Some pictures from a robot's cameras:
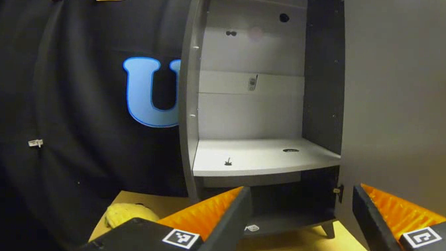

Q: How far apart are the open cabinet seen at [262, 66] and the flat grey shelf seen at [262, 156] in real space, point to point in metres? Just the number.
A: 0.349
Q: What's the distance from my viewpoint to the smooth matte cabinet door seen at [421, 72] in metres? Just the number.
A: 0.195
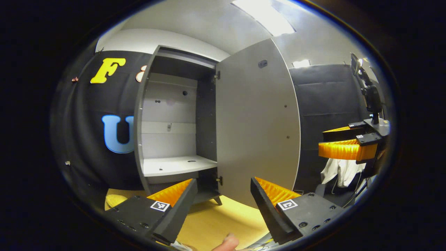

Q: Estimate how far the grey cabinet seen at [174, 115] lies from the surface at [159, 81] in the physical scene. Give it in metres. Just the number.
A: 0.292
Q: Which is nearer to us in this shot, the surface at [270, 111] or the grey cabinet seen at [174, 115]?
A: surface at [270, 111]
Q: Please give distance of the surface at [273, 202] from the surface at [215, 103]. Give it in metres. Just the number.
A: 0.543
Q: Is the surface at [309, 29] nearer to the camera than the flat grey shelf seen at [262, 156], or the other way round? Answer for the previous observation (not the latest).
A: flat grey shelf seen at [262, 156]
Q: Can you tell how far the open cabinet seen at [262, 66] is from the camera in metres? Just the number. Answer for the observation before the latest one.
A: 0.675
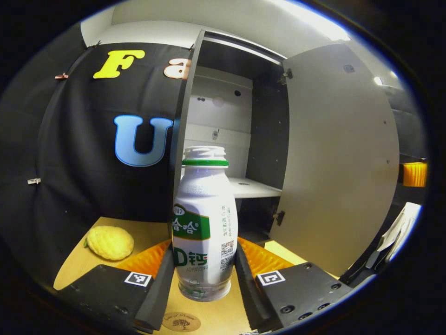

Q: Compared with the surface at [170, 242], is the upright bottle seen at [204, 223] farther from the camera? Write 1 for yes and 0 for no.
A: 0
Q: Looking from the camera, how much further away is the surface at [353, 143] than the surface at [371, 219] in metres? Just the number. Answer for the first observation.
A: 0.297
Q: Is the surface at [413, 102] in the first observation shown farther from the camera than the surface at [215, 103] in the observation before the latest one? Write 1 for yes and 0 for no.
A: 0
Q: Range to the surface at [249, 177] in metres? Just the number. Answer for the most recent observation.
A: 0.705
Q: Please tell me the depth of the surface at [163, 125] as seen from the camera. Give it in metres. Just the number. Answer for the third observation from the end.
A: 0.845
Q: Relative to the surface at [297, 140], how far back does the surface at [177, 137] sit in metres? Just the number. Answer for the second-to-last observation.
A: 0.426
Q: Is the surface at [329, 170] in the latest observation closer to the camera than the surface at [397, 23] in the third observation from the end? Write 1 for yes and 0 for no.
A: 0
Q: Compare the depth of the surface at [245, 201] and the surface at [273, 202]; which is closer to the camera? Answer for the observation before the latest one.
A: surface at [273, 202]
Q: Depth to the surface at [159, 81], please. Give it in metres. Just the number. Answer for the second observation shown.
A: 0.601
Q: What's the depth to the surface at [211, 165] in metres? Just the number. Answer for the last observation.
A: 0.109
